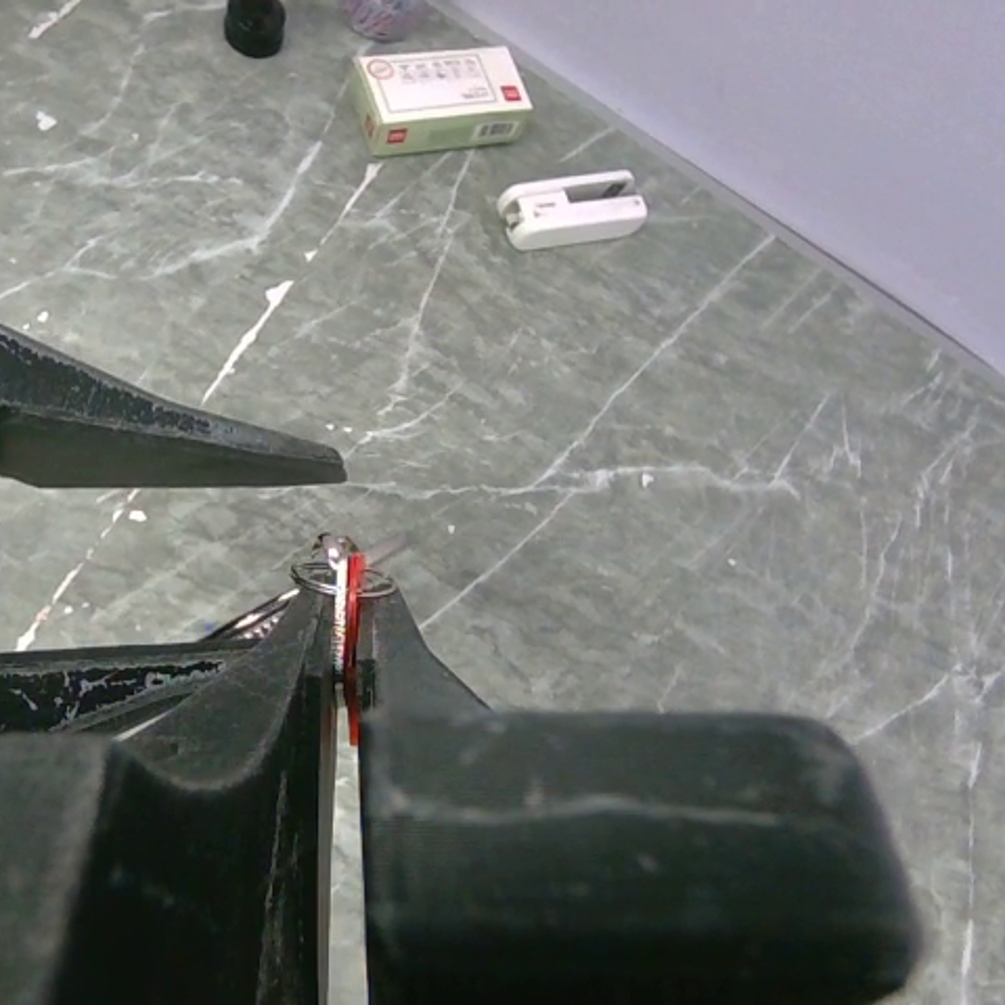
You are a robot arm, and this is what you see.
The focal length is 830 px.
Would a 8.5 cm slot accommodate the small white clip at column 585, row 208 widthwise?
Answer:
Yes.
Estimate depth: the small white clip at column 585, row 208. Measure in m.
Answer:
0.553 m.
